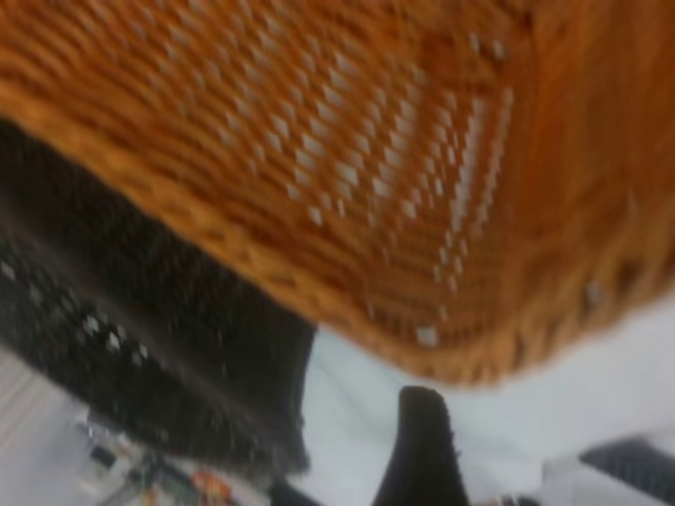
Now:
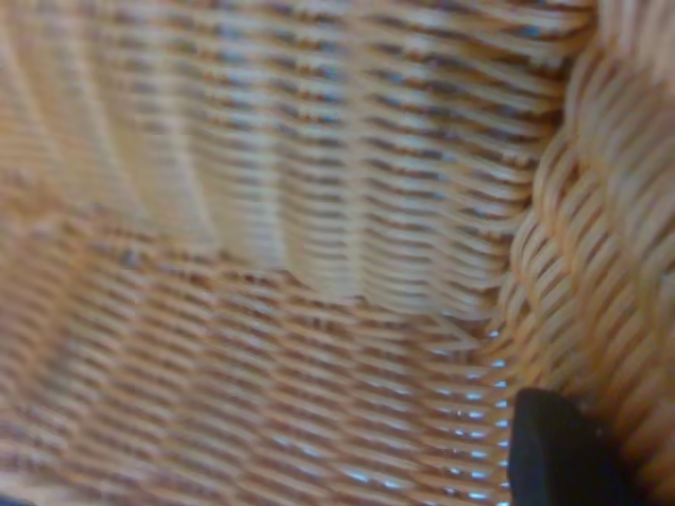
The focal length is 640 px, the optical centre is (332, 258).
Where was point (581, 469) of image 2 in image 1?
on the gripper
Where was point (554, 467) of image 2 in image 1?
on the gripper
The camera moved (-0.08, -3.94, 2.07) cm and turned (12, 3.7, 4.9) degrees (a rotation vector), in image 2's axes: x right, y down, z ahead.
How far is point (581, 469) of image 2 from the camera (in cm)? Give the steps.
Match in image 1: it moves with the camera, so can't triangulate
Depth by eye ≈ 9.4 cm
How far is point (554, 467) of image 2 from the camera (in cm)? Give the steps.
Match in image 1: it moves with the camera, so can't triangulate
Depth by eye ≈ 9.5 cm
